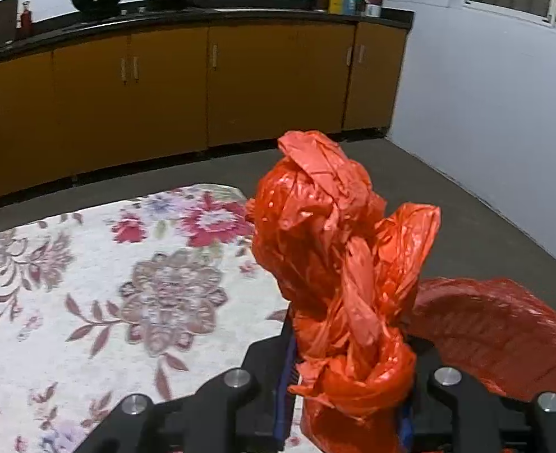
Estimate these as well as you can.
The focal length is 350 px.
[INFO] the surface at [51, 266]/the surface at [334, 182] farther from lens: The surface at [51, 266]
[INFO] sensor-to-surface at [531, 90] distance: 1116 millimetres
[INFO] the crumpled orange plastic bag @ [344, 289] z distance from camera: 79 millimetres
[INFO] depth of the surface at [301, 347]: 87 millimetres
[INFO] farthest of the surface at [248, 310] and the surface at [157, 133]: The surface at [157, 133]
[INFO] distance from camera to the surface at [127, 83]: 1392 millimetres
[INFO] the surface at [334, 182]–the crumpled orange plastic bag @ [344, 289] distance: 28 millimetres
